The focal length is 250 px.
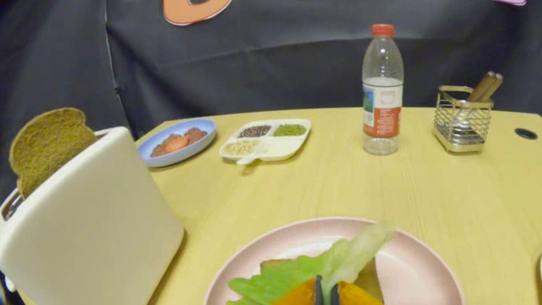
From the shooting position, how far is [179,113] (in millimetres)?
877

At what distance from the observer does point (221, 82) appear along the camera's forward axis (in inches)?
30.84

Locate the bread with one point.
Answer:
(269, 263)

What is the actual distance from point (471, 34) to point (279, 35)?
0.57 metres

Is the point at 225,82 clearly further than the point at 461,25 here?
Yes

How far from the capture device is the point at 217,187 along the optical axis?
38.8cm

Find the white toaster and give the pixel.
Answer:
(88, 234)

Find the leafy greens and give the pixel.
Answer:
(305, 269)

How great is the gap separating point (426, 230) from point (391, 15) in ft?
2.17

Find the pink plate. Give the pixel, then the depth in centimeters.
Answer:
(423, 281), 15.3 centimeters

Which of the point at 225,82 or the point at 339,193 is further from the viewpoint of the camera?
the point at 225,82

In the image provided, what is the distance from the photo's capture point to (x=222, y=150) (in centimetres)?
47.6

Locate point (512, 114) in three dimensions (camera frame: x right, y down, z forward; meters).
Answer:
(0.668, -0.147, 0.468)

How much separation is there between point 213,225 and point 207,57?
653 mm

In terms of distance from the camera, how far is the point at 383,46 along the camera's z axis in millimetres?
310

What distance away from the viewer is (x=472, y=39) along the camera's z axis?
1.626ft

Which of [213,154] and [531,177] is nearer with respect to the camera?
[531,177]

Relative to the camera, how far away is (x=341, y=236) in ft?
0.76

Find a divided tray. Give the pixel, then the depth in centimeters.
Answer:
[265,139], 48.4 centimeters

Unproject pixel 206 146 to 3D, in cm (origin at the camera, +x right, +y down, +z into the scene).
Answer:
(-14.2, -1.5, 54.6)

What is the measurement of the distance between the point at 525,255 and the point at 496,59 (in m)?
0.72

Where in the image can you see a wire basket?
(463, 118)

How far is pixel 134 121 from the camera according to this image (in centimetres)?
93.9
